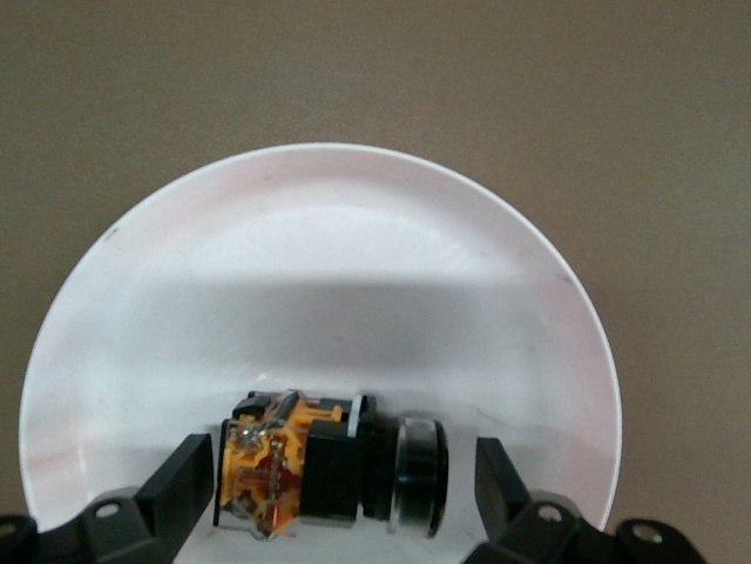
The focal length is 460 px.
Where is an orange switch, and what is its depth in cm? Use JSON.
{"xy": [330, 471], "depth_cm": 12.9}
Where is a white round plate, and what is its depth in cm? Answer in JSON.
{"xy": [318, 295], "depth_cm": 15.3}
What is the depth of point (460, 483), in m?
0.162
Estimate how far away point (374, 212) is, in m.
0.148
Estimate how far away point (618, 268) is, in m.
0.159
